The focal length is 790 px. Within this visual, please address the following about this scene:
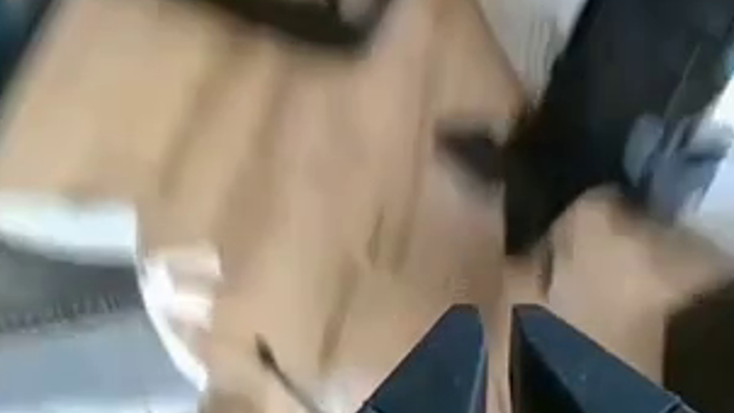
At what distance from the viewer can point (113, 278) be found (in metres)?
0.47

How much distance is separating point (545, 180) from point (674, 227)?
0.23 m

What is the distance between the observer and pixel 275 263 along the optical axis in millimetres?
516

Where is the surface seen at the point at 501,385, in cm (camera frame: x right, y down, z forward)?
(1.8, 2.3, 10.2)

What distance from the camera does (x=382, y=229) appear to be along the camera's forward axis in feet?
1.81

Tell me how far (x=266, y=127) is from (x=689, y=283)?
1.173ft

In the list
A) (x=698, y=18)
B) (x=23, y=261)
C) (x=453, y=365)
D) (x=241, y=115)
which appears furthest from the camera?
(x=241, y=115)

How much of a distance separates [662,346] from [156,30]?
1.433 feet

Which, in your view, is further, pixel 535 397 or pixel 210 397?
pixel 210 397

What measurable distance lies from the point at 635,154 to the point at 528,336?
0.35 meters

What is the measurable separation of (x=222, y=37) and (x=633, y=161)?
0.31 m

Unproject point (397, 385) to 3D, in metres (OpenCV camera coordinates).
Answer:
(0.003, 0.018, 0.079)

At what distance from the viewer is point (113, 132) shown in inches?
20.35

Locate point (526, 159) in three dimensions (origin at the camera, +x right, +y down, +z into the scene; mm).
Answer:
(94, -28, 457)

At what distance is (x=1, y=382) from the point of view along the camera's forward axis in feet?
1.41

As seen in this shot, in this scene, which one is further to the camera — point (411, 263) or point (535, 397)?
point (411, 263)

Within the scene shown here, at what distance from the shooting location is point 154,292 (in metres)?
0.47

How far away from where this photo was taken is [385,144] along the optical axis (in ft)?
1.90

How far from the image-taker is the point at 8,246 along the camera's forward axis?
0.46 metres

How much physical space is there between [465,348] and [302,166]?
0.47m

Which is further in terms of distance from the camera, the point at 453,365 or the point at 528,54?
the point at 528,54

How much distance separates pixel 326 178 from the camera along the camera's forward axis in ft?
1.81

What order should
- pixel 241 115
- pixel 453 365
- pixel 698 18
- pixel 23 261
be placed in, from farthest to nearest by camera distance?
pixel 241 115 → pixel 23 261 → pixel 698 18 → pixel 453 365
